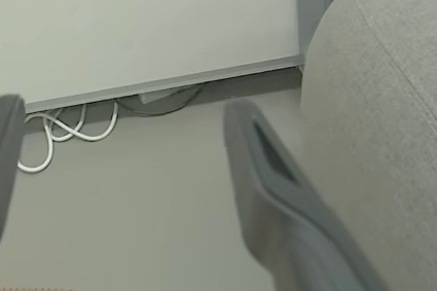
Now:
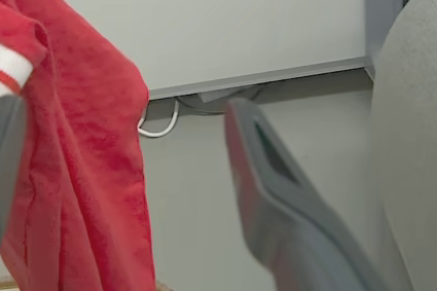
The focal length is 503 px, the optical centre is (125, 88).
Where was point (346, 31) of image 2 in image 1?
[278, 30]
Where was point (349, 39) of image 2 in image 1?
[282, 38]
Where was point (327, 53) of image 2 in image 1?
[262, 53]
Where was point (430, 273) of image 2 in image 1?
hidden
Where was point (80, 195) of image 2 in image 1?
out of view
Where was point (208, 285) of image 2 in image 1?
out of view
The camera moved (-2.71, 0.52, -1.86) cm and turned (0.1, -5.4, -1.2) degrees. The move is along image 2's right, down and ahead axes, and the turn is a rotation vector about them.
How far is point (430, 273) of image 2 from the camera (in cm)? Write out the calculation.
Same point in image 1: hidden, so can't triangulate
Depth by eye: about 37.1 cm
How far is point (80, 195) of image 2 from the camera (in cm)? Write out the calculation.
Same point in image 1: out of view, so can't triangulate
Depth by eye: about 16.8 cm
